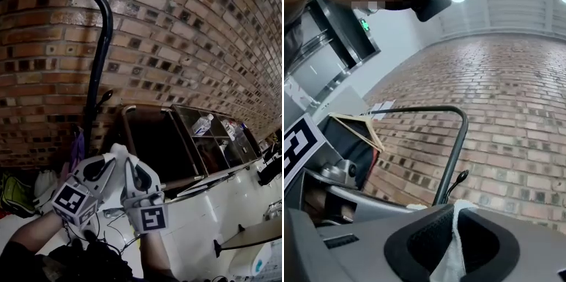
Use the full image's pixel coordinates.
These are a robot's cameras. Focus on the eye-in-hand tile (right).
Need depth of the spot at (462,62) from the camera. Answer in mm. Roughly 1200 mm.
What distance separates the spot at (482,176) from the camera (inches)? Looks like 16.4 in.
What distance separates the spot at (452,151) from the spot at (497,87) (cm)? It comes to 74.0 cm.
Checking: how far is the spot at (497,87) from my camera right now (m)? Estimated at 0.678 m.
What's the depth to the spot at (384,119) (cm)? About 112.1 cm from the camera.
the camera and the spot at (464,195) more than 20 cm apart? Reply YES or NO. YES
